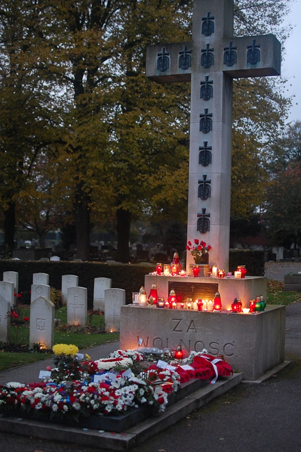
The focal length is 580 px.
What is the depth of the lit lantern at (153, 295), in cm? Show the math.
Opposite edges: (153, 283), (152, 304)
Physical span ~ 35.0 cm
Apparent span = sqrt((153 - 152)**2 + (304 - 283)**2) = 21 px
Distance from the camera = focal length * physical span / apparent span = 580 * 35.0 / 21 = 966.7 cm
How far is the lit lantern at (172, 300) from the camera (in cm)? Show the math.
Opposite edges: (171, 290), (174, 307)
Physical span ~ 29.2 cm
Apparent span = sqrt((174 - 171)**2 + (307 - 290)**2) = 17 px
Distance from the camera = focal length * physical span / apparent span = 580 * 29.2 / 17 = 996.2 cm
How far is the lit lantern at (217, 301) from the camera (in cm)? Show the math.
Opposite edges: (217, 291), (217, 310)
Physical span ~ 29.5 cm
Apparent span = 310 - 291 = 19 px
Distance from the camera = focal length * physical span / apparent span = 580 * 29.5 / 19 = 900.5 cm
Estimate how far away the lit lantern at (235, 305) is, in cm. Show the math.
Opposite edges: (235, 297), (236, 312)
Physical span ~ 22.7 cm
Apparent span = sqrt((236 - 235)**2 + (312 - 297)**2) = 15 px
Distance from the camera = focal length * physical span / apparent span = 580 * 22.7 / 15 = 877.7 cm
